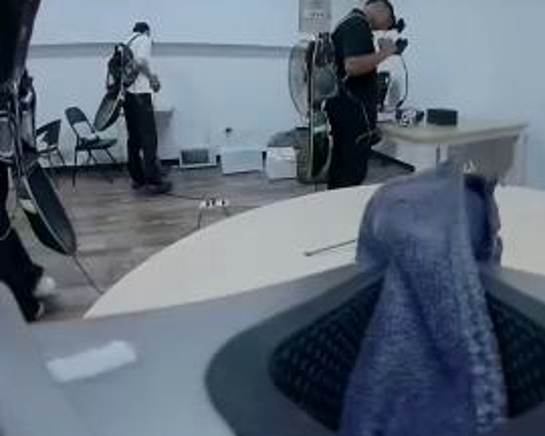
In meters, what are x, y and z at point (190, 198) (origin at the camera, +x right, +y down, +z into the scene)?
(-0.753, -0.156, 3.087)

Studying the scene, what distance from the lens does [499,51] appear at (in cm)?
161.4

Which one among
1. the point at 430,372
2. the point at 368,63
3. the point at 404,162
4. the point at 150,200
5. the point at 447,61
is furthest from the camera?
the point at 404,162

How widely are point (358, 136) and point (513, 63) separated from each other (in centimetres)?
136.4

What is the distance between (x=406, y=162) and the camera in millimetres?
3445

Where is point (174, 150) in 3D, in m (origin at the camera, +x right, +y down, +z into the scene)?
(-1.241, -0.773, 4.049)

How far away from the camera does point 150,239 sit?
2382 mm

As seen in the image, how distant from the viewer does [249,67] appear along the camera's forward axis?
12.393 ft

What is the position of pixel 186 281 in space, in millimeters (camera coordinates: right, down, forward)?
(-129, 96, 512)

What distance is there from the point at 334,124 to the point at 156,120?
9.268 feet

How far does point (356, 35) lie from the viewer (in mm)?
1429

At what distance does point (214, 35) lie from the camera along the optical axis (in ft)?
11.500

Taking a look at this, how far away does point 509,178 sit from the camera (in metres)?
1.815

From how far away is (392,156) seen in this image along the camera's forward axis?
12.086 feet

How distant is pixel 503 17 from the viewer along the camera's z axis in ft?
4.807

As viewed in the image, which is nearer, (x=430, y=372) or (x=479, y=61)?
(x=430, y=372)

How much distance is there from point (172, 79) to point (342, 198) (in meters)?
3.606

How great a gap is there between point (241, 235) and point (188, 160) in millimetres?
3486

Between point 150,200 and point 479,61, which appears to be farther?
point 150,200

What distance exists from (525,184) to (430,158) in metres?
1.292

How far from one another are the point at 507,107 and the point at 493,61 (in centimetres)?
41.7

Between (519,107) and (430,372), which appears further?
(519,107)

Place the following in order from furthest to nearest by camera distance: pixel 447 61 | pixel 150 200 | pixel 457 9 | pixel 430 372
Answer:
1. pixel 150 200
2. pixel 447 61
3. pixel 457 9
4. pixel 430 372
